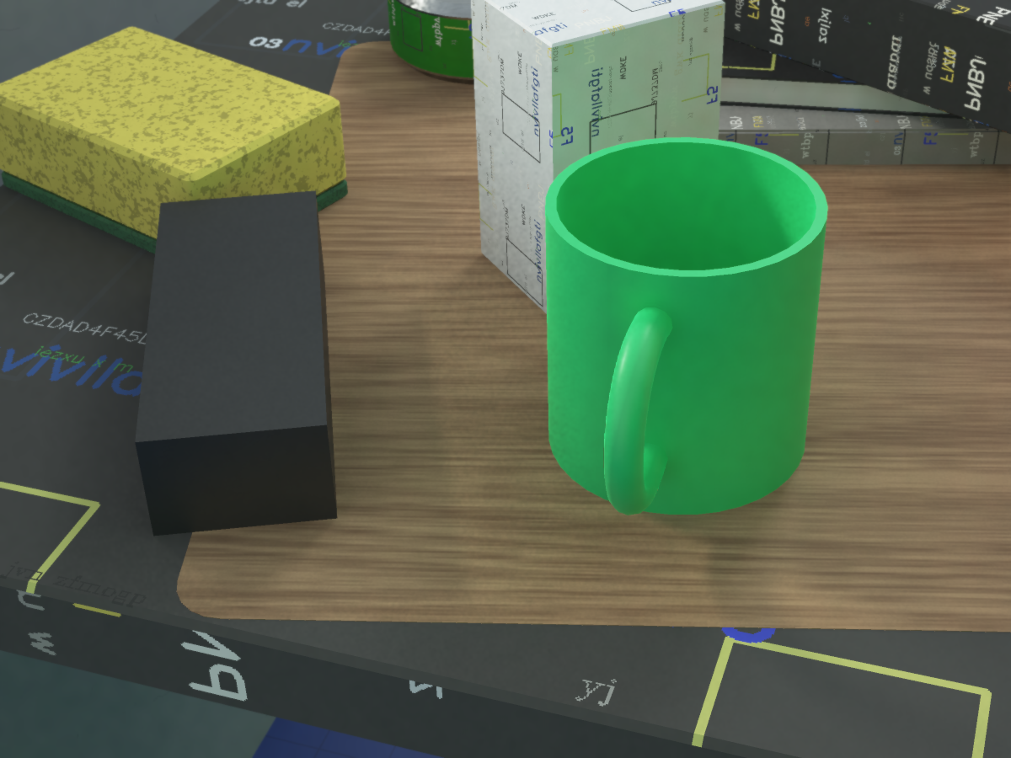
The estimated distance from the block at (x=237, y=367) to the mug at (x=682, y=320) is 5.1 inches.
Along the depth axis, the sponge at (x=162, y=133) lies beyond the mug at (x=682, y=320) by 5.9 inches.
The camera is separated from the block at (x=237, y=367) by 18.5 inches.
